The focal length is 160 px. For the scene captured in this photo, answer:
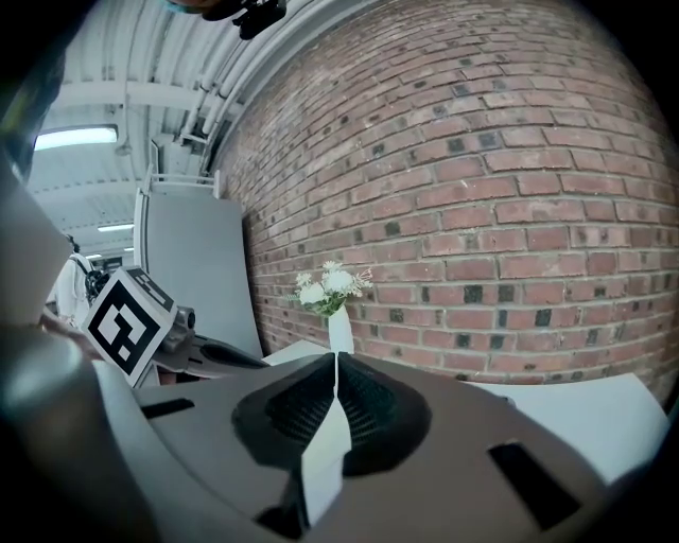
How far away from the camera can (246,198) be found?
34.42 inches

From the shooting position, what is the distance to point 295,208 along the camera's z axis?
0.603 meters

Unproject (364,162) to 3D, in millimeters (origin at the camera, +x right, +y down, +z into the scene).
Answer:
(74, -322, 404)

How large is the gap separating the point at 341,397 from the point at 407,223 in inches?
15.09

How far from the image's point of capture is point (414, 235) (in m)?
0.364

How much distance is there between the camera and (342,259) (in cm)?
50.2

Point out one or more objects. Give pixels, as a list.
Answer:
- sheet (324, 457)

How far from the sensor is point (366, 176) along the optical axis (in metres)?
0.411

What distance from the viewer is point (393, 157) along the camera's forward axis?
1.170 feet

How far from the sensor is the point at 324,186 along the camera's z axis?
50.5 centimetres

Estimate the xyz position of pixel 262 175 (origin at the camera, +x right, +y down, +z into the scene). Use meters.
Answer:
(-0.411, -0.534, 0.737)

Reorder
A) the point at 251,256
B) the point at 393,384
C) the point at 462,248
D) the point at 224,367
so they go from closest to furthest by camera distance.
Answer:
the point at 393,384
the point at 224,367
the point at 462,248
the point at 251,256

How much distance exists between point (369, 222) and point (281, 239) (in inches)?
16.68

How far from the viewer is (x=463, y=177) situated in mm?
271

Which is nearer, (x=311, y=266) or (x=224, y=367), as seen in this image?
(x=224, y=367)

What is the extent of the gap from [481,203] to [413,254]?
0.642ft

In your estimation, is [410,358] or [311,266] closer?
[410,358]

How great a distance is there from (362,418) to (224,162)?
1.953 m
